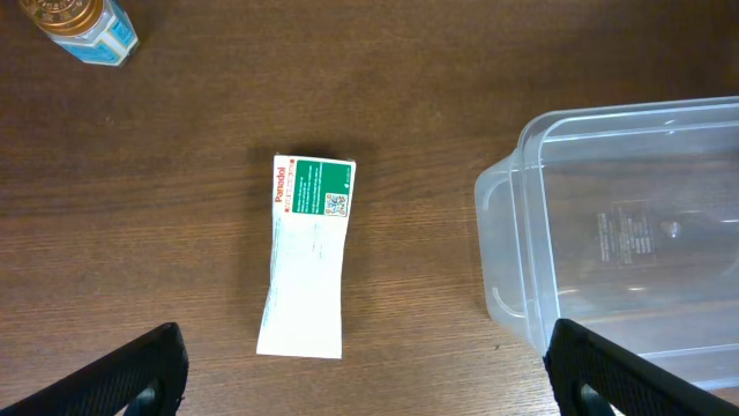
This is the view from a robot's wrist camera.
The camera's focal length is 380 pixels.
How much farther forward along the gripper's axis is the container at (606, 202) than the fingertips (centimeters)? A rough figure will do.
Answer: Around 18 centimeters forward.
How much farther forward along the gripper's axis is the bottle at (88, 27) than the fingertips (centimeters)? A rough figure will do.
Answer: Around 17 centimeters forward.
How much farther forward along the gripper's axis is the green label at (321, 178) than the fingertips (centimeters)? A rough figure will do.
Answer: Around 15 centimeters forward.
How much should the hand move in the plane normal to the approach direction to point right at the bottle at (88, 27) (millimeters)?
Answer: To center the bottle at (88, 27) on the tool axis, the gripper moves 165 millimeters left and 72 millimeters up.
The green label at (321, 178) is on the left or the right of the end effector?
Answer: Left, no doubt.
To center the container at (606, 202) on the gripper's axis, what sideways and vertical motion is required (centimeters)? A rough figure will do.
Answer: The gripper should go 17 centimeters right and 4 centimeters down.
